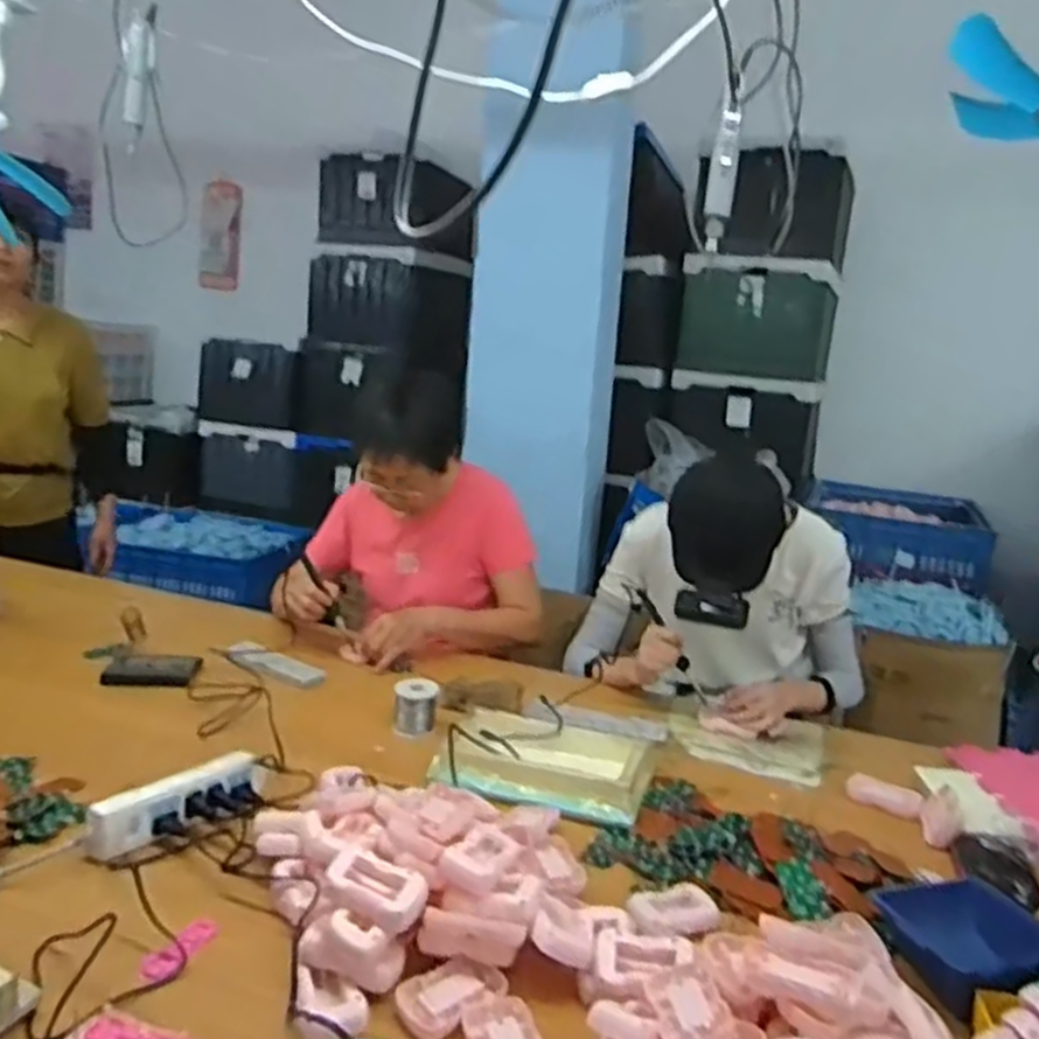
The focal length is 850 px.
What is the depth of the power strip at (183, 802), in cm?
91.4
